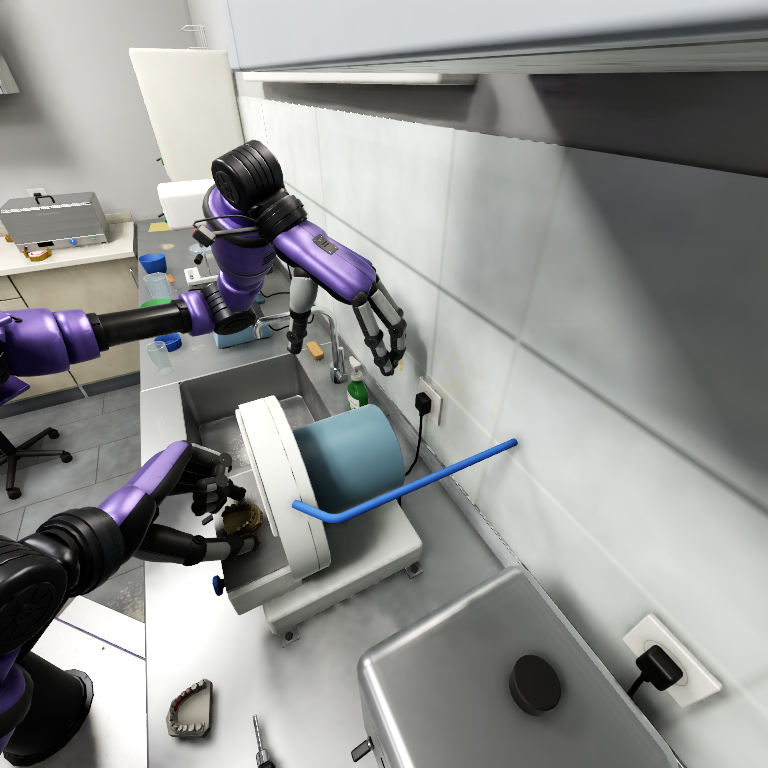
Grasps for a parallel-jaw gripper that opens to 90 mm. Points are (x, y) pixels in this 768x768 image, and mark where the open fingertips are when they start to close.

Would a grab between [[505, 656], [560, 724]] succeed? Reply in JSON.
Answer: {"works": true}

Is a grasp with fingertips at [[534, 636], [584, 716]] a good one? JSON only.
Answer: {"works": false, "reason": "slips"}

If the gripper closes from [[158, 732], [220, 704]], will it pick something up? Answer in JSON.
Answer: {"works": true}

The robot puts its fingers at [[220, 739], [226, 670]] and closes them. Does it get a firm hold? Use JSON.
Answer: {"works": false, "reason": "misses"}

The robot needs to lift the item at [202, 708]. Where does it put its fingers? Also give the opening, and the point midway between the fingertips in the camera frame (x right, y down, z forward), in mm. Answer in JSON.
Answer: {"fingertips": [[168, 744], [215, 675]], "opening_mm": 90, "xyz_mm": [-291, 494, 581]}

